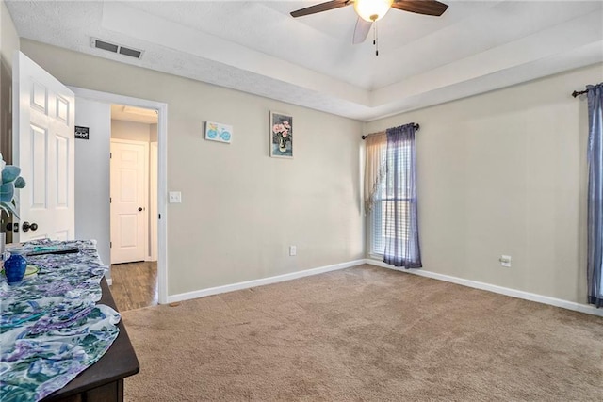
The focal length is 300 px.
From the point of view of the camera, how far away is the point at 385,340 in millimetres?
2262

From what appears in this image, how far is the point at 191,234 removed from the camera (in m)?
3.20

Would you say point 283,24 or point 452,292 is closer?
point 283,24

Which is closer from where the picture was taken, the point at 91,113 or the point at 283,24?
the point at 283,24

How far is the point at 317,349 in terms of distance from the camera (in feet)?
6.95

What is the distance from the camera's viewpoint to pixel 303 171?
4.12m

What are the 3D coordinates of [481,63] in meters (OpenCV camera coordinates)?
(1.81, -1.38, 3.02)

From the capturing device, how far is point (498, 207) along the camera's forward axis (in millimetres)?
3393

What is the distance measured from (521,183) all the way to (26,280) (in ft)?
13.1

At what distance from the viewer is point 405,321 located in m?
2.61

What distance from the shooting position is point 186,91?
10.3 feet

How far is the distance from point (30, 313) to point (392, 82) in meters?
3.97

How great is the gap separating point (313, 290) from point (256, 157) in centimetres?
171

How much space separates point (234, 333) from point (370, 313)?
1.23 metres

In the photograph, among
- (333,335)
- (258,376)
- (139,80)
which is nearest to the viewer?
(258,376)

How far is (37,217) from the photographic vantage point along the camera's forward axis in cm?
207

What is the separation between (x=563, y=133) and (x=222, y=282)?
12.5ft

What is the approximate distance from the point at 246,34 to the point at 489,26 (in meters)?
2.21

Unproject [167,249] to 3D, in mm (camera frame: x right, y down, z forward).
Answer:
(-1355, 495, 3049)

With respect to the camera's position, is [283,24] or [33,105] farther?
[283,24]

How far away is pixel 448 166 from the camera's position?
12.6ft

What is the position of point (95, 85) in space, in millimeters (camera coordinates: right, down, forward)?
(-1828, -1029, 2682)

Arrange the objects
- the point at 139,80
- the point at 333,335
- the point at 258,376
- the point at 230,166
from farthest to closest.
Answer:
the point at 230,166, the point at 139,80, the point at 333,335, the point at 258,376
